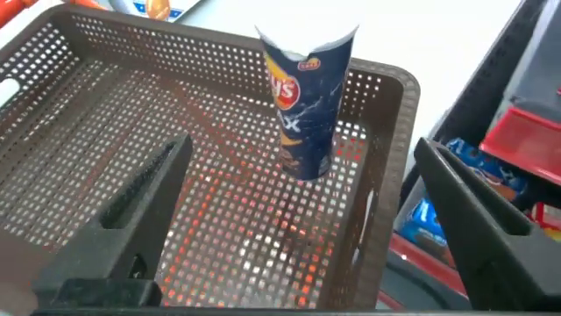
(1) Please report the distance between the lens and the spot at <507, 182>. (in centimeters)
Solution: I'd say 47.6 centimeters.
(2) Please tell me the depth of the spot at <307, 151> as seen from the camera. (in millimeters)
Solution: Roughly 260 millimeters.
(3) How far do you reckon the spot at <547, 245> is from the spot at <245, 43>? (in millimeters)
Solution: Somewhere around 346 millimeters.
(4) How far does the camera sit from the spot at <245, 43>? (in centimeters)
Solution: Roughly 35.5 centimeters from the viewpoint.
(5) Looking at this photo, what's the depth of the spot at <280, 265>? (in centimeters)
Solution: Depth: 30.0 centimeters.
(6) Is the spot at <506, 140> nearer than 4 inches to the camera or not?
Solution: No
